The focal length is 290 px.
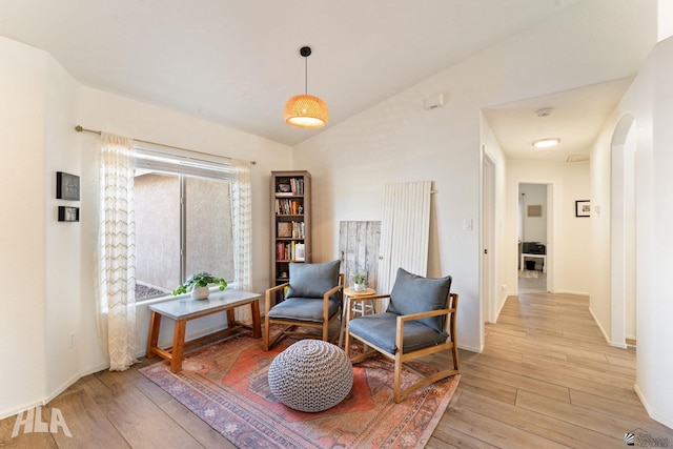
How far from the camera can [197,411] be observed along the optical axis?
6.63ft

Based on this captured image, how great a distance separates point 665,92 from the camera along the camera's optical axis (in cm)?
188

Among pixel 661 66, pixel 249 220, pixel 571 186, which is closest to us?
pixel 661 66

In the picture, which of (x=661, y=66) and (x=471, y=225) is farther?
(x=471, y=225)

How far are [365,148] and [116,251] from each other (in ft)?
9.59

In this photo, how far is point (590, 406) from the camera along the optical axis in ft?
6.77

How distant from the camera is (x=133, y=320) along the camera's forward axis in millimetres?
2705

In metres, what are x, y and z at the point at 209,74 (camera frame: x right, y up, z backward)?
(-1.16, 1.38, -2.63)

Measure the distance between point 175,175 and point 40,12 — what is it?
1.65 m

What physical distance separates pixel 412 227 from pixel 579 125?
229 cm

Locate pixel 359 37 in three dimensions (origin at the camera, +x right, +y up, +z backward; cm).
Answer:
(20, 162, -248)

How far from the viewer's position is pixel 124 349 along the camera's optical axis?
8.53 feet

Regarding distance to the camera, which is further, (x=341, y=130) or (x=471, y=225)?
(x=341, y=130)

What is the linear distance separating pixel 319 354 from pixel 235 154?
109 inches

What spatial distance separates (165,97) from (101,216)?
128 centimetres

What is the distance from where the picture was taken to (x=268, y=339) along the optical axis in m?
2.98

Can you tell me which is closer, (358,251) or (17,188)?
(17,188)

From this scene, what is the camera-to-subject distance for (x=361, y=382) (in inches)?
92.7

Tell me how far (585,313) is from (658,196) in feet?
9.85

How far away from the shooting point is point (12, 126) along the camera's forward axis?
2.00 metres

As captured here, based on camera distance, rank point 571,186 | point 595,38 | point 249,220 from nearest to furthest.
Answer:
1. point 595,38
2. point 249,220
3. point 571,186

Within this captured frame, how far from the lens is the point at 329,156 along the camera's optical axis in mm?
4137

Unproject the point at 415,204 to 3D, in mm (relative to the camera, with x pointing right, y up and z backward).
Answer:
(913, 230, -3303)
